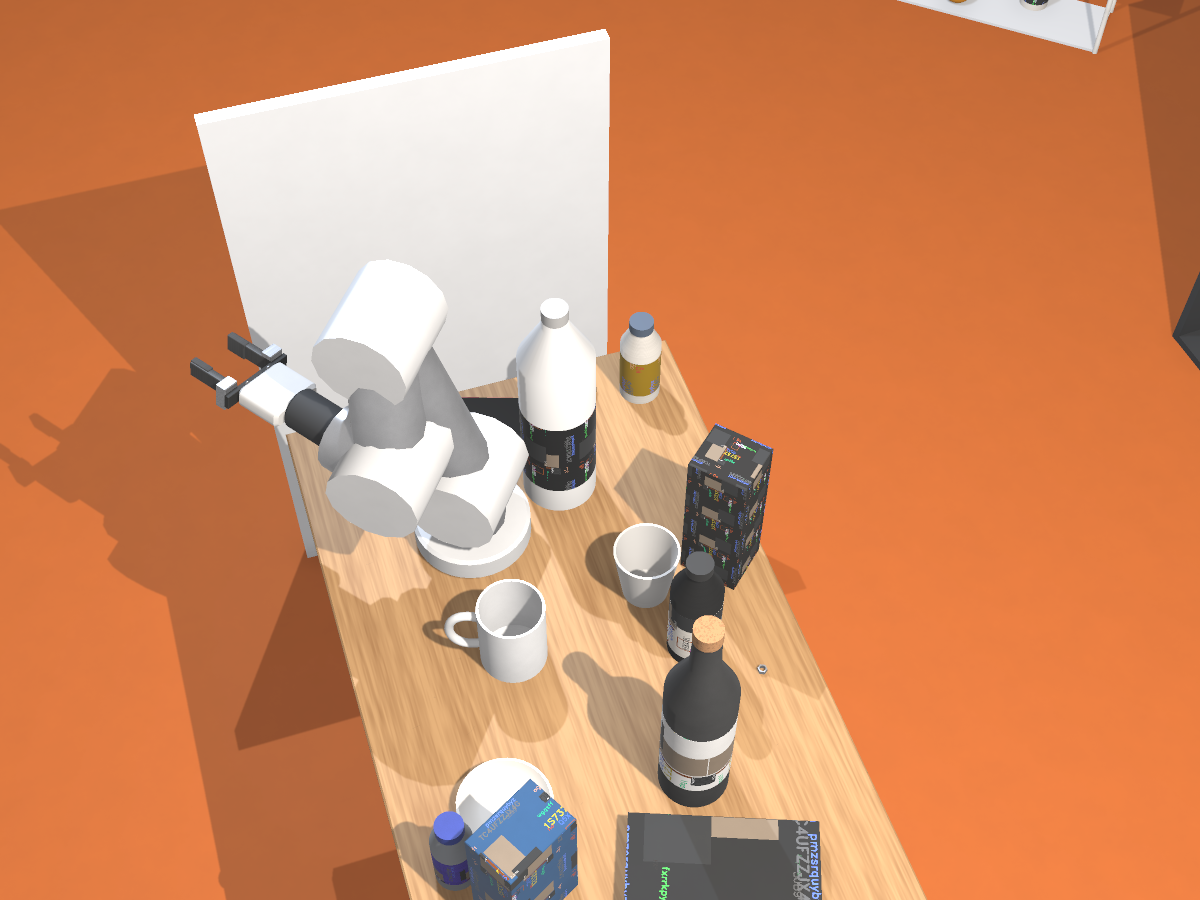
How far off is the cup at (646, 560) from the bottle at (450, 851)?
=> It's about 0.44 metres.
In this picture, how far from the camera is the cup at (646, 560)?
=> Estimated at 1.87 metres.
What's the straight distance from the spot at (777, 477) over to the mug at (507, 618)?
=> My estimate is 1.05 metres.
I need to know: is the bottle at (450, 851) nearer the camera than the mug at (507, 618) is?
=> Yes.
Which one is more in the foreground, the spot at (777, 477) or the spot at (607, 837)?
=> The spot at (607, 837) is nearer.
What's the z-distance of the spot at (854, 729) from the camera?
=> Around 2.49 metres.
